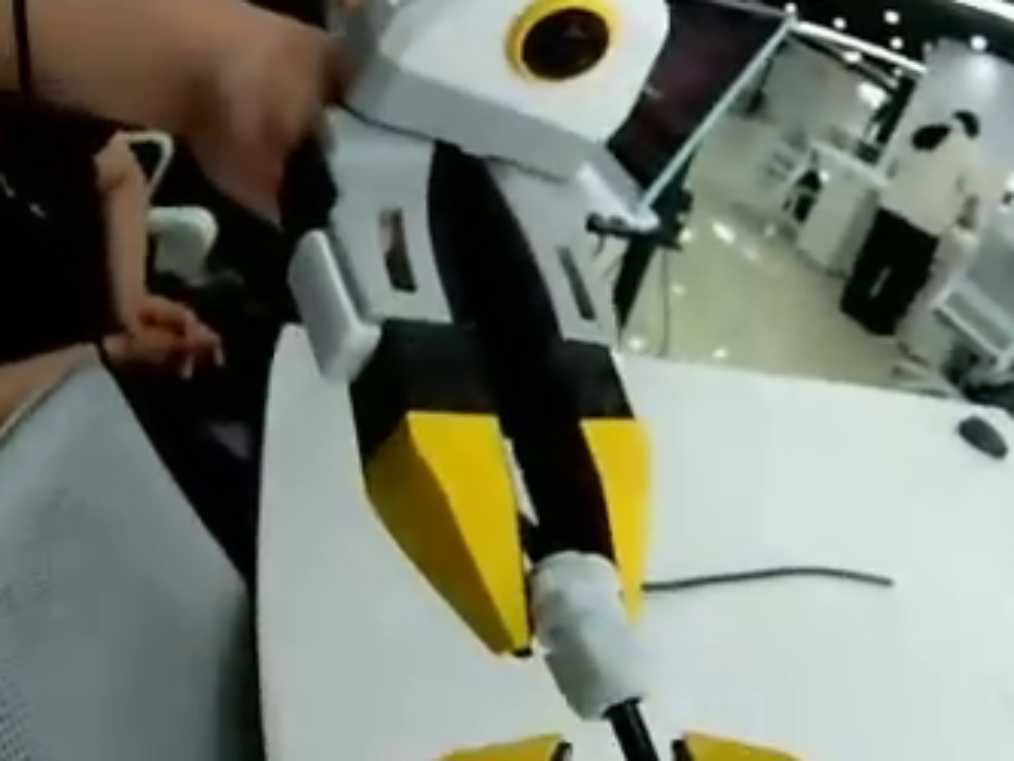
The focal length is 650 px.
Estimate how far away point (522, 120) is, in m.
0.153
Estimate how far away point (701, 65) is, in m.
0.570
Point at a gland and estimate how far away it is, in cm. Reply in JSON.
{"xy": [583, 625], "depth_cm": 11.9}
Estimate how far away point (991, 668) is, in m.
0.489
